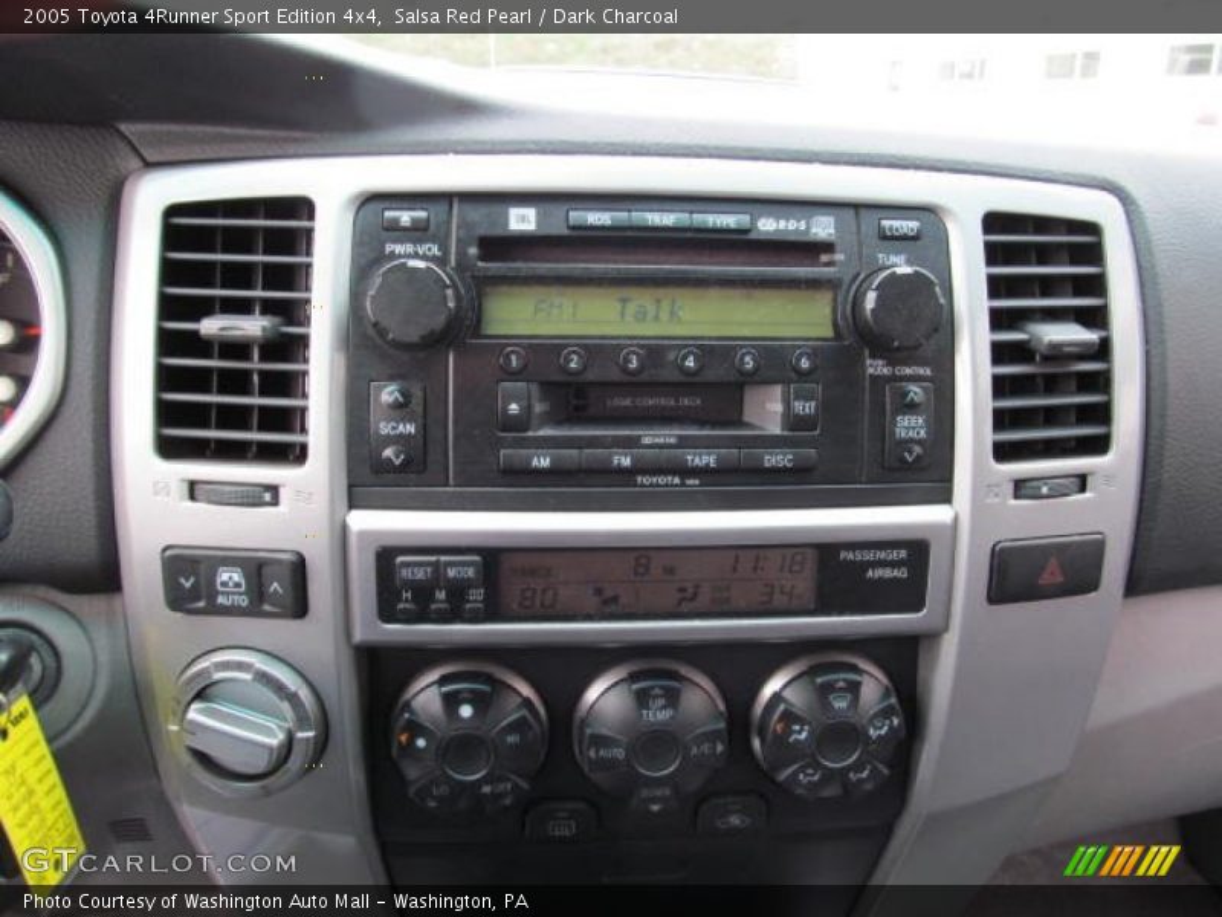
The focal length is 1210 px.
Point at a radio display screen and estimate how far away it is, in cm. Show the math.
Pixel: (657, 312)
Edge pixels: (480, 312), (831, 312)
Size in the image = 831 - 480 = 351 px
Physical size ~ 11.6 cm
Depth = focal length * physical size / size in the image = 1210 * 11.6 / 351 = 40.0 cm
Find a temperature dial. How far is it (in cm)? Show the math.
Pixel: (651, 732)
Edge pixels: (573, 746), (724, 720)
Size in the image = sqrt((724 - 573)**2 + (746 - 720)**2) = 153 px
Physical size ~ 5.3 cm
Depth = focal length * physical size / size in the image = 1210 * 5.3 / 153 = 41.9 cm
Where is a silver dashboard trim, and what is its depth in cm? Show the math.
Pixel: (967, 667)
Edge pixels: (119, 468), (1128, 544)
Size in the image = sqrt((1128 - 119)**2 + (544 - 468)**2) = 1012 px
Physical size ~ 34.9 cm
Depth = focal length * physical size / size in the image = 1210 * 34.9 / 1012 = 41.7 cm
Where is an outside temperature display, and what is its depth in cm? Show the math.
Pixel: (656, 581)
Edge pixels: (497, 587), (811, 578)
Size in the image = sqrt((811 - 497)**2 + (587 - 578)**2) = 314 px
Physical size ~ 10.6 cm
Depth = focal length * physical size / size in the image = 1210 * 10.6 / 314 = 40.8 cm
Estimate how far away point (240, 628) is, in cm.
40.9
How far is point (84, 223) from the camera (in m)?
0.41
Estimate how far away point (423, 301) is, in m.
0.38
